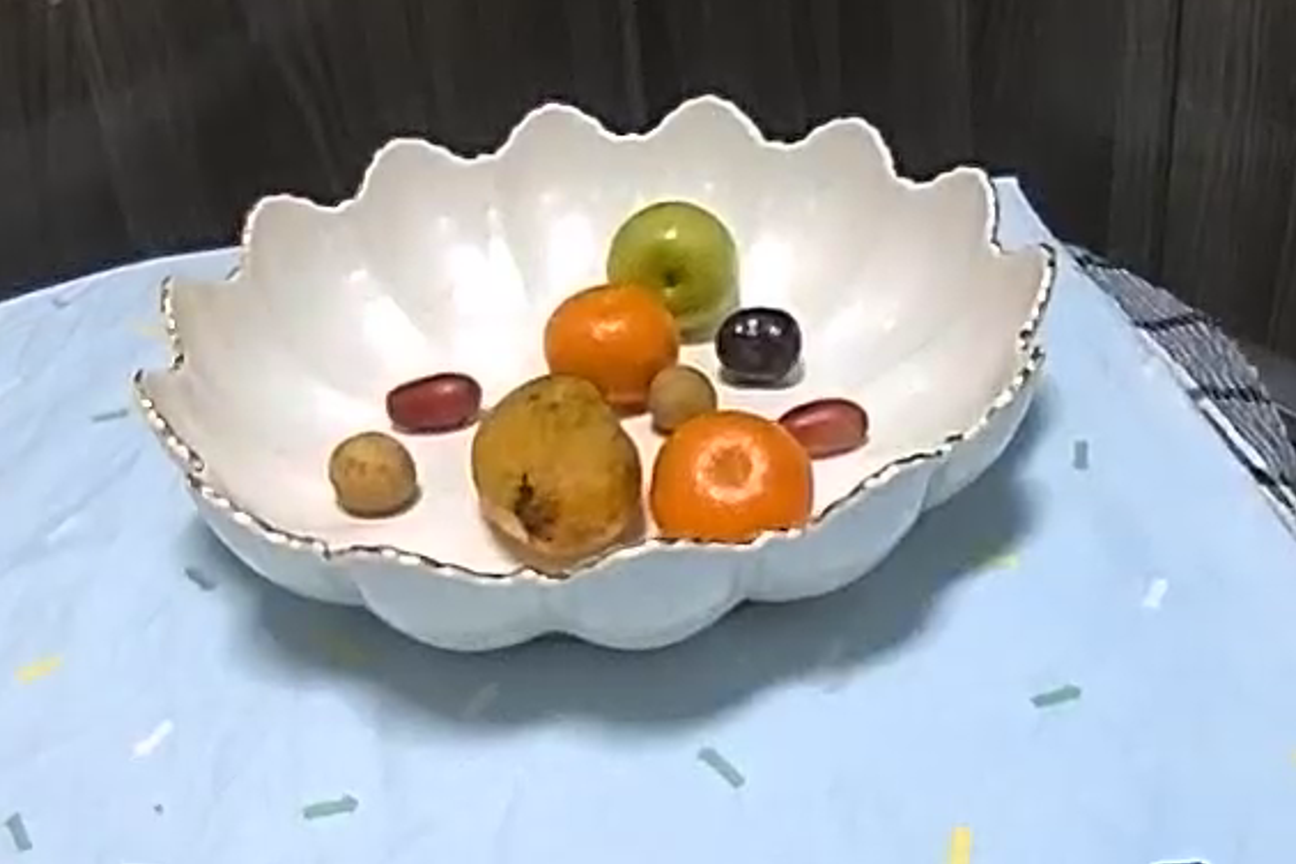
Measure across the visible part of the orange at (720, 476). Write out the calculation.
True size ≈ 4.5 cm
Edge pixels: (651, 476), (812, 476)
Apparent size = 812 - 651 = 161 px
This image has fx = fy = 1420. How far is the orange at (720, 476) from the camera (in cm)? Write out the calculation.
Distance from the camera = focal length × true size / apparent size = 1420 × 4.5 / 161 = 39.7 cm
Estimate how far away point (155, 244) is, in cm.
70.6
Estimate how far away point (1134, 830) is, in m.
0.320
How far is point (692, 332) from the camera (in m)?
0.505
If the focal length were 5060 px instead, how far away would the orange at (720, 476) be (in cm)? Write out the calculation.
Distance from the camera = focal length × true size / apparent size = 5060 × 4.5 / 161 = 141.4 cm
